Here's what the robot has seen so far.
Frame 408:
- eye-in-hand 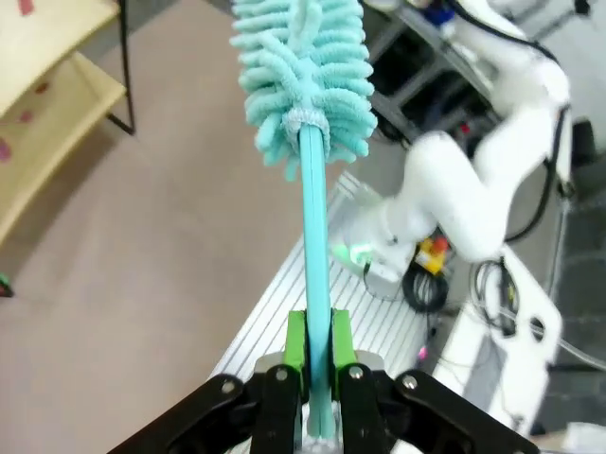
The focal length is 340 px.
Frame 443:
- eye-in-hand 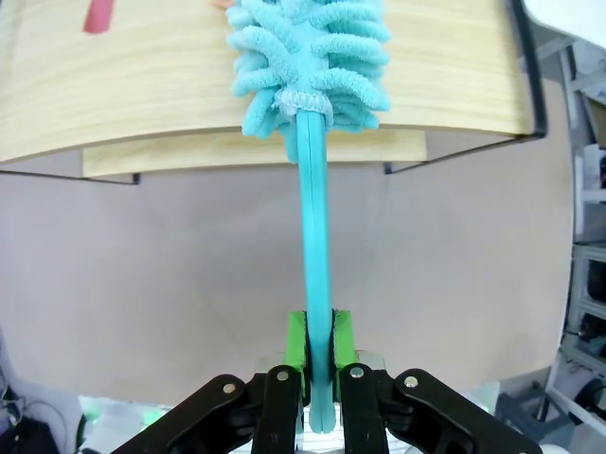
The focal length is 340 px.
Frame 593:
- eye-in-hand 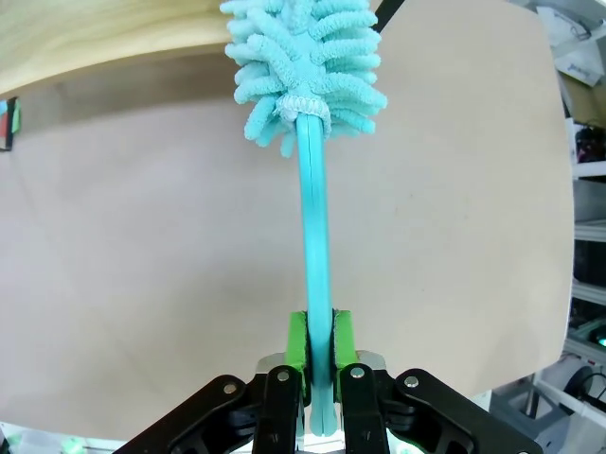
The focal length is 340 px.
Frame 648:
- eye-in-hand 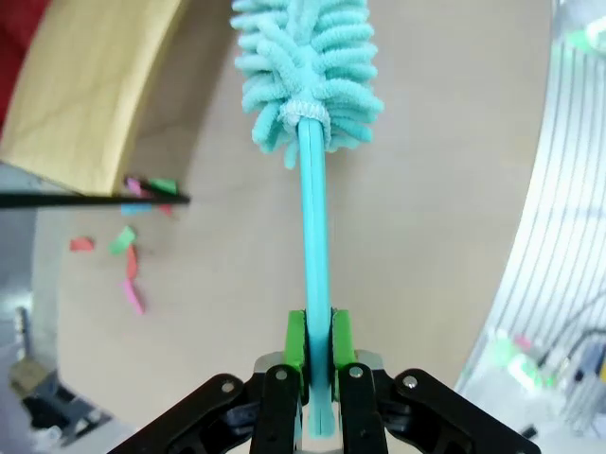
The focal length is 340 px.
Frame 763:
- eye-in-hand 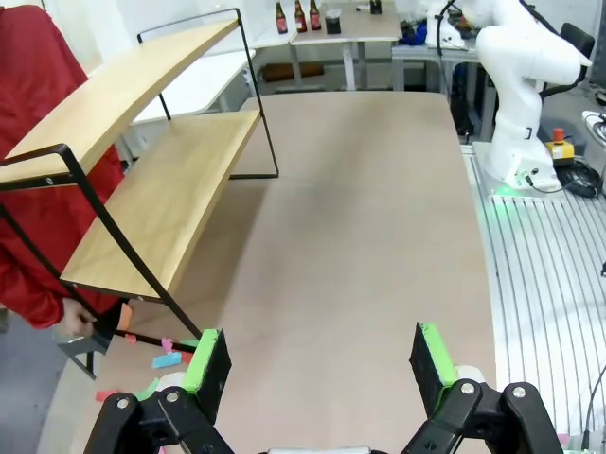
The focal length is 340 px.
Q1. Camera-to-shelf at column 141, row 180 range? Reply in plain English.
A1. Approximately 51cm.

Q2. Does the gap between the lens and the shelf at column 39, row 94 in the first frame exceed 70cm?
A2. no

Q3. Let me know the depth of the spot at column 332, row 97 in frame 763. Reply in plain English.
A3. About 94cm from the camera.

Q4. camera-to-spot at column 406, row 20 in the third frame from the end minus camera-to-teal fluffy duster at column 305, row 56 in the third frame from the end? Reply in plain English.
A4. Close to 25cm.

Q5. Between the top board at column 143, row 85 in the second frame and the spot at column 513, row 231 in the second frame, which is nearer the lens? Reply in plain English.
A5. I'd say the top board at column 143, row 85 in the second frame.

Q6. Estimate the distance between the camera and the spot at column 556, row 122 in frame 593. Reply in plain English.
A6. I'd say 42cm.

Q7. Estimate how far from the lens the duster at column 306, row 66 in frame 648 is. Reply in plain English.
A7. Roughly 12cm from the viewpoint.

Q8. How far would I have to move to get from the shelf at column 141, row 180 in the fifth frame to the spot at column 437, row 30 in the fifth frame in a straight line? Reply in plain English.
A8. Somewhere around 165cm.

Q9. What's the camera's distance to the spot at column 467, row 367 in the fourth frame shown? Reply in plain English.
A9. That's 53cm.

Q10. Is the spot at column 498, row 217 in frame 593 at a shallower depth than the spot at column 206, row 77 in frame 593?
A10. no

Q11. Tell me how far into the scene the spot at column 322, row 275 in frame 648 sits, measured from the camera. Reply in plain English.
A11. Close to 13cm.

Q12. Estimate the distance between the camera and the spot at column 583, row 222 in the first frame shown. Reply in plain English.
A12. Approximately 276cm.

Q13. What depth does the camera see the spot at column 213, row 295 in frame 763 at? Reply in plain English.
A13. The depth is 54cm.

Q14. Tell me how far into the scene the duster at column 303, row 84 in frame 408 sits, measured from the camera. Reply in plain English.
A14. Depth: 13cm.

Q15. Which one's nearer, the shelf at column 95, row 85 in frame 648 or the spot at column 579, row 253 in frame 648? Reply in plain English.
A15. Going with the shelf at column 95, row 85 in frame 648.

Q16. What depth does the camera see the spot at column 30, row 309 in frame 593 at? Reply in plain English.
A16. The camera is 32cm from the spot at column 30, row 309 in frame 593.

